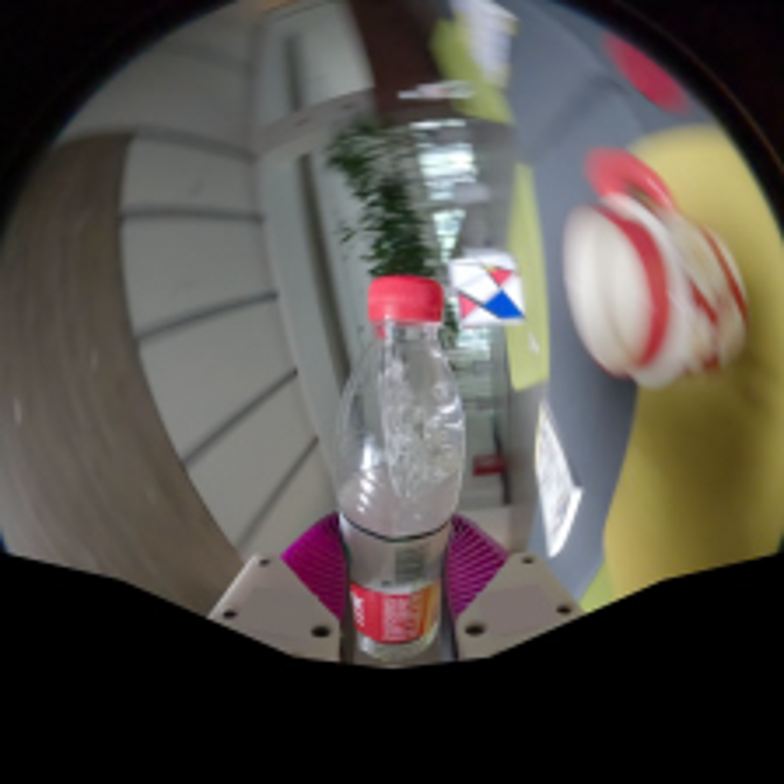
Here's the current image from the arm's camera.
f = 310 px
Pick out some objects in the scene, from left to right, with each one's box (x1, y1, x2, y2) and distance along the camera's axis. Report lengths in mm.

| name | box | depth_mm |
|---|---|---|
| green plant | [326, 119, 458, 343] | 3183 |
| white paper sign | [448, 248, 525, 329] | 894 |
| white paper sign | [536, 406, 581, 556] | 595 |

